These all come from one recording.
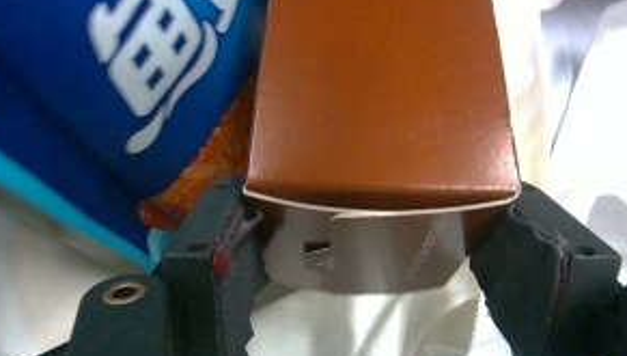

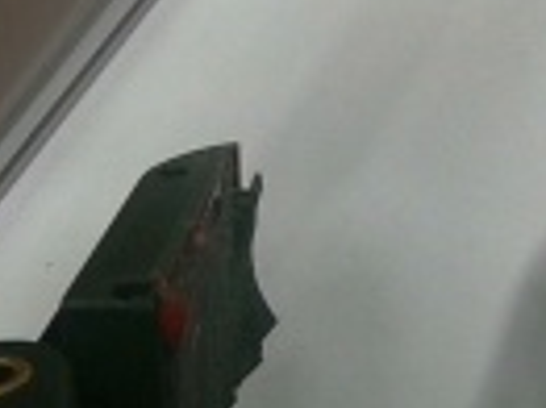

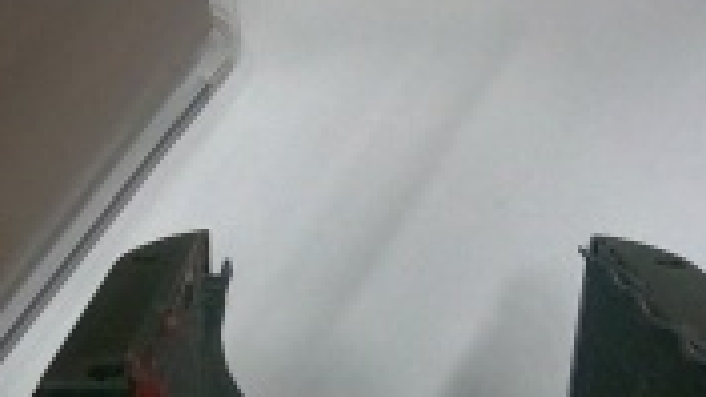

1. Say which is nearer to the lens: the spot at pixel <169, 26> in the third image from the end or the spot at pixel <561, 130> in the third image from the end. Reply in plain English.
The spot at pixel <169, 26> in the third image from the end is closest.
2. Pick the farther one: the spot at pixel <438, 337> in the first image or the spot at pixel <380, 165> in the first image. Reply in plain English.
My answer is the spot at pixel <438, 337> in the first image.
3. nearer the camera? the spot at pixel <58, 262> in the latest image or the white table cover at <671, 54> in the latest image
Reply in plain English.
Should be the spot at pixel <58, 262> in the latest image.
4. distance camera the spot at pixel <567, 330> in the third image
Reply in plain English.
Close to 0.125 m.
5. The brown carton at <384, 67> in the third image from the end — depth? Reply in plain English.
It's about 0.098 m away.
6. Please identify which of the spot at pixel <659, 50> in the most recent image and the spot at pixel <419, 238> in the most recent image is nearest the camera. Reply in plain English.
The spot at pixel <419, 238> in the most recent image is closer to the camera.
